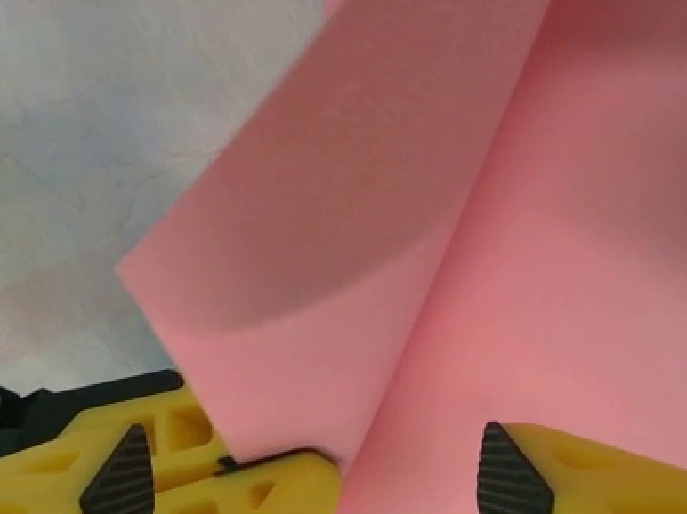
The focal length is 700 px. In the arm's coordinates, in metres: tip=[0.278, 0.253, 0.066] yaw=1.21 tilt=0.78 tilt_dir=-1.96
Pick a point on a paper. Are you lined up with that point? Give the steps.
Paper: pixel (579, 176)
Spot straight below the gripper: (527, 290)
Gap right in the image ≈ 0.007 m
Gap up in the image ≈ 0.025 m
Image right, in the arm's axes = (cos(yaw), sin(yaw)) = (cos(1.21), sin(1.21)) = (0.353, 0.936)
Image up, in the arm's axes = (-sin(yaw), cos(yaw)) = (-0.936, 0.353)
Move = gap right × image right + gap up × image up = 0.007 × (0.353, 0.936) + 0.025 × (-0.936, 0.353) = (-0.021, 0.015) m
New position = tip + move = (0.278, 0.253) + (-0.021, 0.015) = (0.257, 0.268) m
Distance to move = √((-0.021)² + 0.015²) = 0.026 m
Lined up (within 0.02 m)? 0.026 ≥ 0.02, so no
